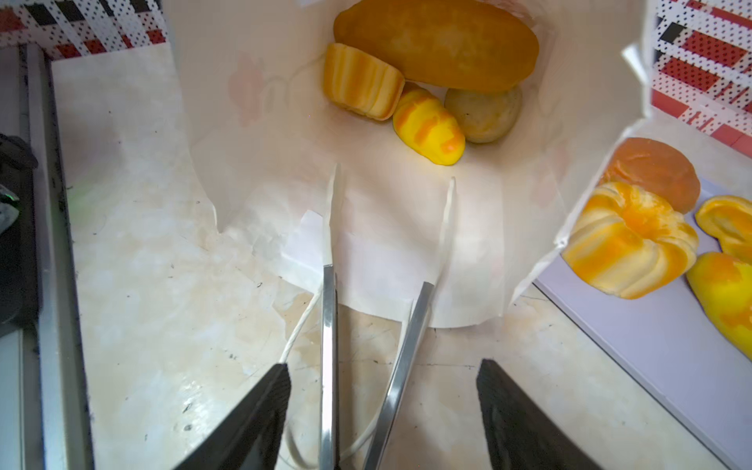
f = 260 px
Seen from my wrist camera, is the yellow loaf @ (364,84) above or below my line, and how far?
up by 3.6 inches

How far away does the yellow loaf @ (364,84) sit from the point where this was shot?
9.0 inches

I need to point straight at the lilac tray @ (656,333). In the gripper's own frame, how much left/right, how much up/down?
right by 8.6 inches / down by 2.9 inches

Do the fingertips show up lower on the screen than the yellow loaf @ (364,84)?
yes

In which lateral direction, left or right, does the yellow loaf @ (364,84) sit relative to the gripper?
left

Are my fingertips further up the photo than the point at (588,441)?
yes

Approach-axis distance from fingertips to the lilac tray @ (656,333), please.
3.4 inches

